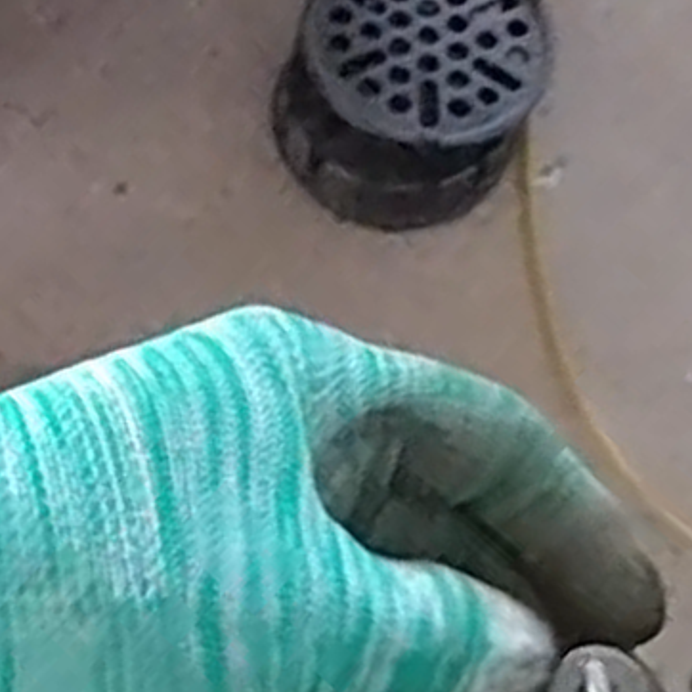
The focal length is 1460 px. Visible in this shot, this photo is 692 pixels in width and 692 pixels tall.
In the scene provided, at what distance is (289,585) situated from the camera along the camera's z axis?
0.23 m

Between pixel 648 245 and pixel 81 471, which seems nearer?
pixel 81 471

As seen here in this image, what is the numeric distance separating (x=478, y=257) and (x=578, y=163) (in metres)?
0.08

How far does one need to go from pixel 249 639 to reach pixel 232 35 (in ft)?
2.12

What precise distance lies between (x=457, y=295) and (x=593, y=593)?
1.702ft

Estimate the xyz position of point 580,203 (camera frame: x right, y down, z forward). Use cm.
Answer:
(12.8, -7.8, 81.8)

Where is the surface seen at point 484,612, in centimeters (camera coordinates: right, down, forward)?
(2.4, 4.7, 25.8)

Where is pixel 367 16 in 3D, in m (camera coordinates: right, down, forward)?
(0.011, -0.175, 0.784)

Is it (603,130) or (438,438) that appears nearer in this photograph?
(438,438)

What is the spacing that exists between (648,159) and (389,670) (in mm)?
633

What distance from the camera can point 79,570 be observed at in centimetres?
21.2

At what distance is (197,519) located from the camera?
0.731 ft

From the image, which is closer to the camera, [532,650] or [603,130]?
[532,650]

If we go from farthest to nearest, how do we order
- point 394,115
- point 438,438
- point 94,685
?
point 394,115
point 438,438
point 94,685

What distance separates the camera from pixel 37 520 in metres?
0.21

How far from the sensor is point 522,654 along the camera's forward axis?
26.4cm

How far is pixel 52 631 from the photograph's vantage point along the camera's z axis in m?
0.21

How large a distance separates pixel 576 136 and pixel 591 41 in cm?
5.9

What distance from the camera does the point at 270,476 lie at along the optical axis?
233mm

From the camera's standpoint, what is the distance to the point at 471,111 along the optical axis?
77.4 cm

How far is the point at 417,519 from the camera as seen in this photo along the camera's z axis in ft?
0.92

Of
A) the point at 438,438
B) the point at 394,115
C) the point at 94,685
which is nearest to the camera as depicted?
the point at 94,685

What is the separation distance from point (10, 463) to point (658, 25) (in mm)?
705
